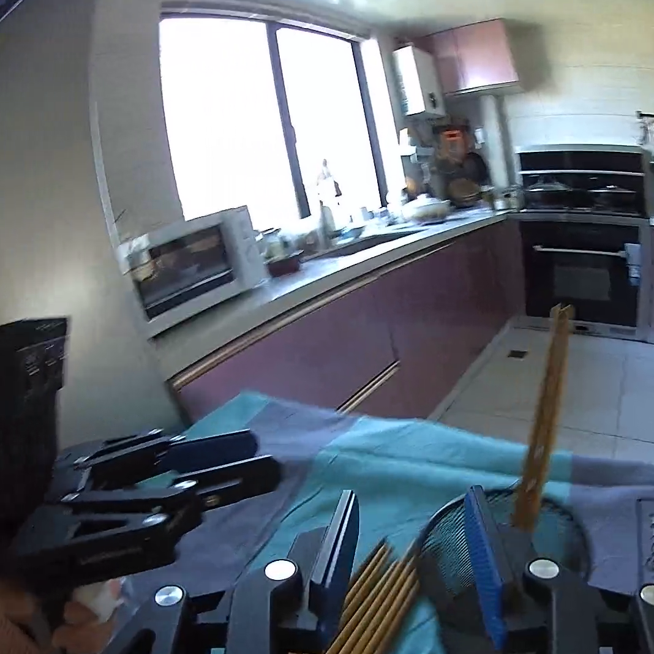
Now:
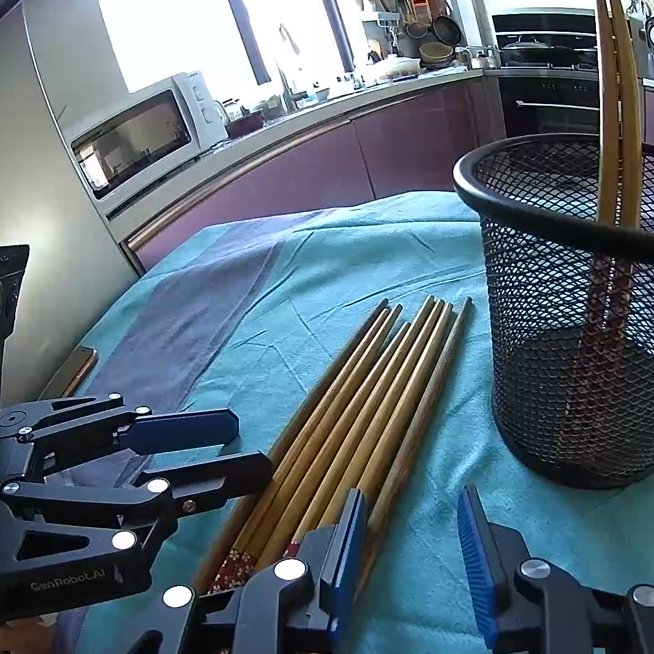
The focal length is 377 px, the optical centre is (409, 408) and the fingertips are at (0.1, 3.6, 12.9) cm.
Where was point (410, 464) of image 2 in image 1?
[385, 653]
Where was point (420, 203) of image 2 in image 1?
[420, 439]
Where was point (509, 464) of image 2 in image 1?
out of view
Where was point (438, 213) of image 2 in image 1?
[430, 454]
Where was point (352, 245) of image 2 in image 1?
[365, 477]
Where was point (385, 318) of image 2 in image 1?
[383, 554]
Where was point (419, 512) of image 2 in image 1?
out of view
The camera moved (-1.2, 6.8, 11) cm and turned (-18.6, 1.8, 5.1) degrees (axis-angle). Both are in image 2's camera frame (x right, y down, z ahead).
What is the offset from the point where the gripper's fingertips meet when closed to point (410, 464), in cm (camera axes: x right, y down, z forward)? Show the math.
In image 1: (385, 653)
Lens distortion: too large to triangulate
Depth by eye ≈ 13.9 cm
Right of the camera = (x − centre x) × depth / focal length = (410 − 409) × 13.9 / 377 = 0.0 cm
Down from the camera = (y − centre y) × depth / focal length = (464 − 408) × 13.9 / 377 = 2.1 cm
From the fingertips = (right, down, depth) − fingertips = (0.0, 2.1, 13.9) − (0.1, 3.6, 12.9) = (-0.1, -1.5, 1.0) cm
Between the fingers? maybe
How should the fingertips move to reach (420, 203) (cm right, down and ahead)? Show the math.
In image 1: (420, 439)
Lens distortion: too large to triangulate
Depth by eye ≈ 26.5 cm
Right of the camera ≈ 0.9 cm
Down from the camera ≈ -16.1 cm
From the fingertips = (right, down, depth) − fingertips = (0.9, -16.1, 26.5) − (0.1, 3.6, 12.9) = (0.8, -19.7, 13.6) cm
Between the fingers? no
